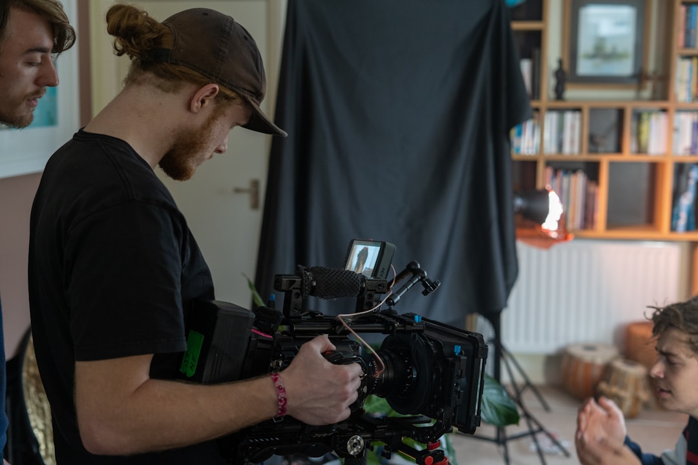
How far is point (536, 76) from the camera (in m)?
3.781
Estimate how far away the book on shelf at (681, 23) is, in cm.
371.9
